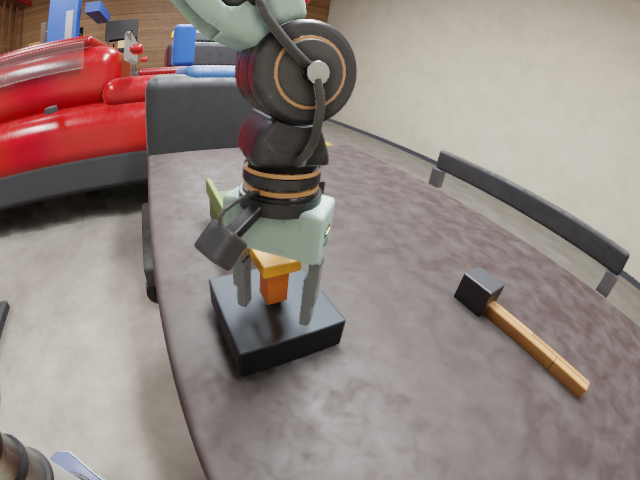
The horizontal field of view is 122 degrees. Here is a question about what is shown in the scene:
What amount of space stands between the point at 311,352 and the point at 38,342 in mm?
1709

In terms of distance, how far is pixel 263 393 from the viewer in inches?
11.31

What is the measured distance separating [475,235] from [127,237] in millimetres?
2291

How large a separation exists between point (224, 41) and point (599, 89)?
5.09m

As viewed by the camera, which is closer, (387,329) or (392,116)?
(387,329)

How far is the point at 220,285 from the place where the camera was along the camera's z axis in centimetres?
36.0

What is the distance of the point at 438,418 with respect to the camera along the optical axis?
27.6 cm

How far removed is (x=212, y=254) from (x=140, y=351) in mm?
1414

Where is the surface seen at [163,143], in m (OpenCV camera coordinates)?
(-0.674, -0.415, 1.129)

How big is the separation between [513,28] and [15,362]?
22.408 feet

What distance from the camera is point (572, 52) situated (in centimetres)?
270.9

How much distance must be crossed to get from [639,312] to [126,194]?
5711 mm

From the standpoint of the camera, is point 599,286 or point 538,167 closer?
point 599,286

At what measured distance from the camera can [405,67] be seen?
18.623ft

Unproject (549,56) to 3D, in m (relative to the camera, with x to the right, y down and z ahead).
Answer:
(3.543, -2.833, 3.063)

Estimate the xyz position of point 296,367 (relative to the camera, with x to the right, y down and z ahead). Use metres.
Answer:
(-0.027, 0.146, 0.323)

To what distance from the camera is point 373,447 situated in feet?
0.81

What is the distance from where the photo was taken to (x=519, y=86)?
3.69 meters

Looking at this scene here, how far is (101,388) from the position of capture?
3.223 feet

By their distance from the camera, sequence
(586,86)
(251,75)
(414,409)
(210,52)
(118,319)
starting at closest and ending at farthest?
(251,75) < (414,409) < (118,319) < (210,52) < (586,86)

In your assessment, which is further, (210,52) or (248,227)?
(210,52)

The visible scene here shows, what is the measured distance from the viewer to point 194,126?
116.5cm

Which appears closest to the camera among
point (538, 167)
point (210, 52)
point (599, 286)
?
point (599, 286)
